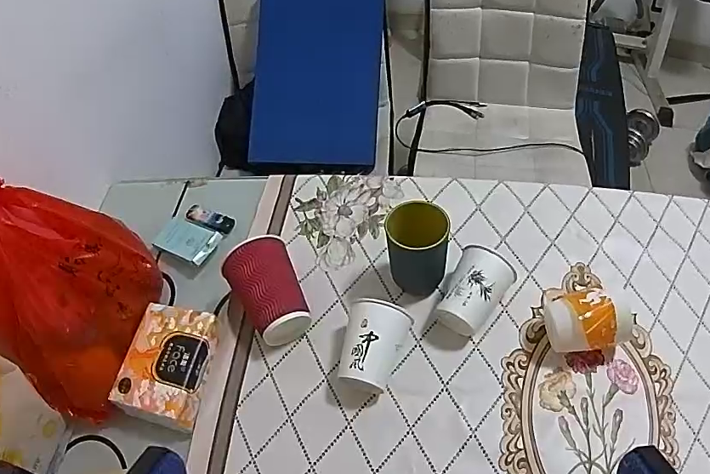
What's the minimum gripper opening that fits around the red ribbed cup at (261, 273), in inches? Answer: 2.9 inches
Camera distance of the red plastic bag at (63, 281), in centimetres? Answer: 50.3 centimetres
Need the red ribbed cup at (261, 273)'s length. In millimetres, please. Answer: 128 millimetres
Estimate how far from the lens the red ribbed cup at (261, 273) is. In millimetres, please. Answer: 584 millimetres
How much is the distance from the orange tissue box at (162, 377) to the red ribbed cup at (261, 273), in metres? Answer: 0.166 metres
